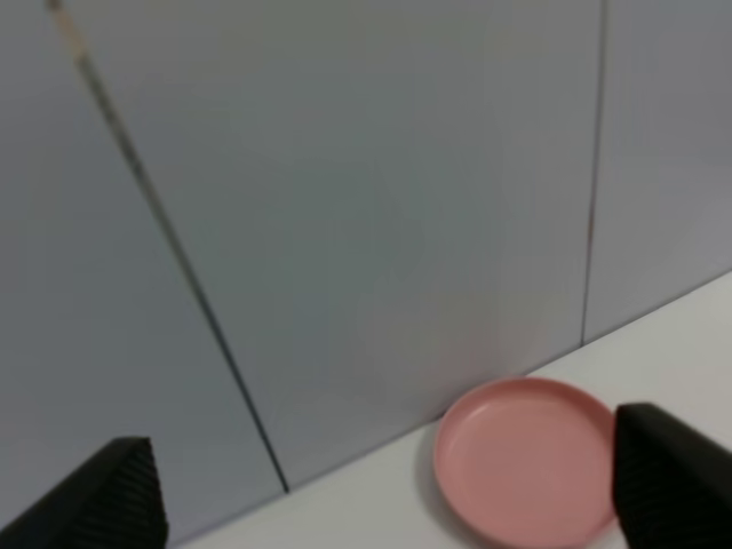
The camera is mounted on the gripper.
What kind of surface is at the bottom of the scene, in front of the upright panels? It is a plain white, flat surface like a tabletop.
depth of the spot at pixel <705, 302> around 88.5 centimetres
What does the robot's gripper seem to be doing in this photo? It seems to be near a dish with its jaws apart, perhaps about to pick it up or just after placing something.
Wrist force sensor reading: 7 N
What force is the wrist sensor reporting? 7 N
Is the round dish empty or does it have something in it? It looks empty
